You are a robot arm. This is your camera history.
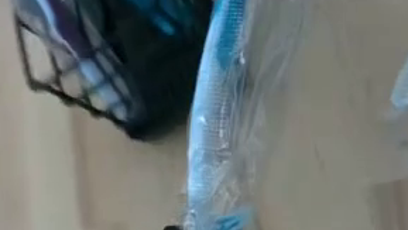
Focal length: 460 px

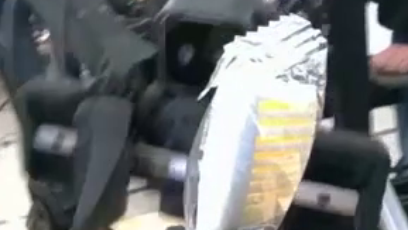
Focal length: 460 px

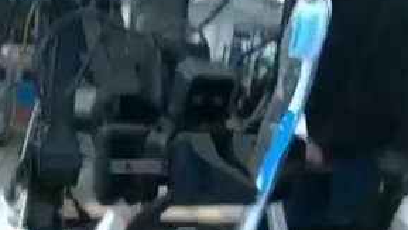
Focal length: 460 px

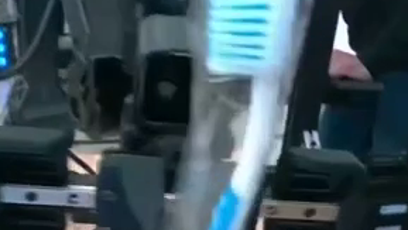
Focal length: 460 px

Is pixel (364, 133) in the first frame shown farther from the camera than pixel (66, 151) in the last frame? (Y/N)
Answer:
Y
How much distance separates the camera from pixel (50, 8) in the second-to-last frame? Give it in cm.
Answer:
58.6 cm
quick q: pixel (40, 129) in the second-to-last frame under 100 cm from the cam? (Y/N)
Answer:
Y
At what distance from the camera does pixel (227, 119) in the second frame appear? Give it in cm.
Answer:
8.4 cm
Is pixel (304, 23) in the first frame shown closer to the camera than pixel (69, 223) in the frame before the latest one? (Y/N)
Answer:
Y
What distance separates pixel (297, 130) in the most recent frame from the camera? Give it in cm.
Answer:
68.5 cm
